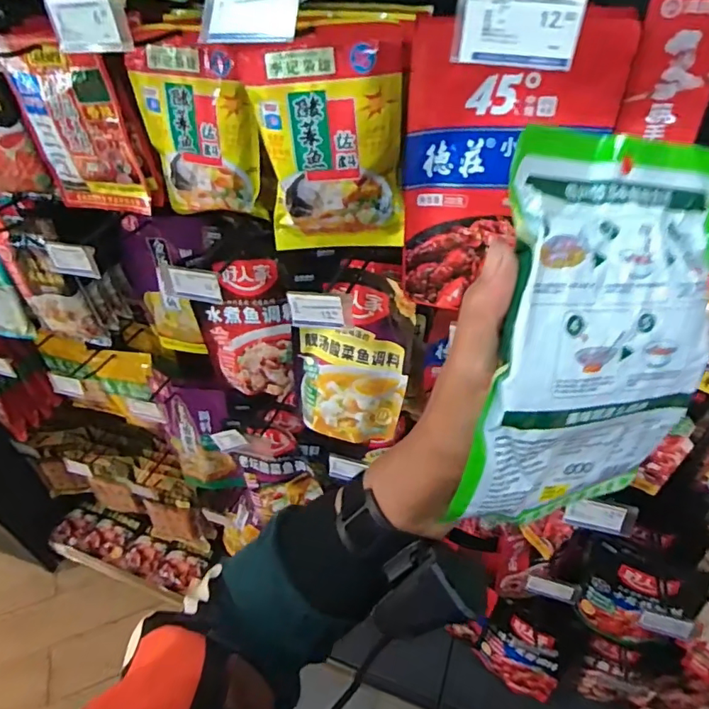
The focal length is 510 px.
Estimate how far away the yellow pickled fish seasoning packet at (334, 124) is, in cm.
54.4
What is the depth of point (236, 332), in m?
0.763
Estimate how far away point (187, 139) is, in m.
0.601
